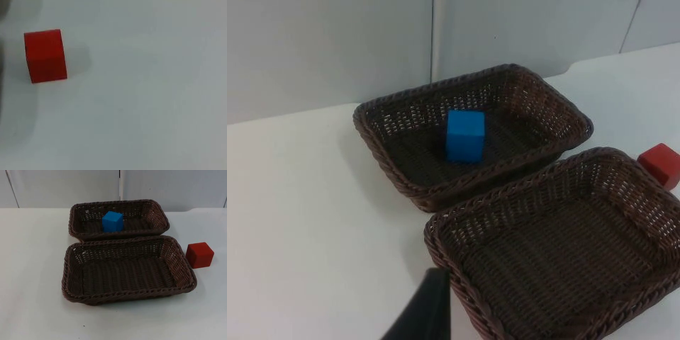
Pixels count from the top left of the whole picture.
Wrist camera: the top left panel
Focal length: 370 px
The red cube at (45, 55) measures 4.8 cm across.
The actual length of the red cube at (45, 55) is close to 6.7 cm.
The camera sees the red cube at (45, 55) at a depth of 47.0 cm.
